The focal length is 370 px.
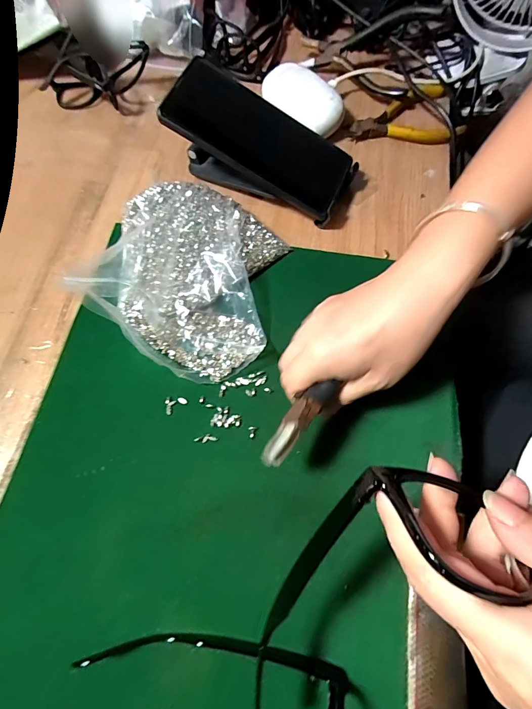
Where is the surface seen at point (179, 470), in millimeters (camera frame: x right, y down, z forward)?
(-62, 83, 266)

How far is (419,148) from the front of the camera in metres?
0.381

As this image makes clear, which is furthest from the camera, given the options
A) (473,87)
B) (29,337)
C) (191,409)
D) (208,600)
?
(473,87)

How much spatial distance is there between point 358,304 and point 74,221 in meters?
0.291

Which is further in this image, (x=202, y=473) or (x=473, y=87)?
(x=473, y=87)

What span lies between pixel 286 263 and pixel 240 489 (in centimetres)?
19.1

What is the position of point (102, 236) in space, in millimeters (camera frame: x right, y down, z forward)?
(-156, -112, 354)

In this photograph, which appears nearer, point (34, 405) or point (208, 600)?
point (208, 600)

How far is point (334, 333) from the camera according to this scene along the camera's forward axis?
0.219m

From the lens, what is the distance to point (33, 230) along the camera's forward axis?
350 millimetres

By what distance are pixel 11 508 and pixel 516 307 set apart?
1477 millimetres

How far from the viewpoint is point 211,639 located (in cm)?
22.6

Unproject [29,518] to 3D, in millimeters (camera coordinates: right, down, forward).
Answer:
(-168, 116, 263)

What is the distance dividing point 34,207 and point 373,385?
358mm

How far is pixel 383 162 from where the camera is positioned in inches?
14.64

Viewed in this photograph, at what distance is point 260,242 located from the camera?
322mm

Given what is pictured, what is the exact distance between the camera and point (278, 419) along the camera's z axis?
28.0cm

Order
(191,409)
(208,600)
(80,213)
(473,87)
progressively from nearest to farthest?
(208,600) → (191,409) → (80,213) → (473,87)

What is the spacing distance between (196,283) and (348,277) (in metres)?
0.132

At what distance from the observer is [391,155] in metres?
0.378

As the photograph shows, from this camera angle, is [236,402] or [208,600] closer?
[208,600]

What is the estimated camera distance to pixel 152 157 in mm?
389

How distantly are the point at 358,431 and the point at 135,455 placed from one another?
165mm
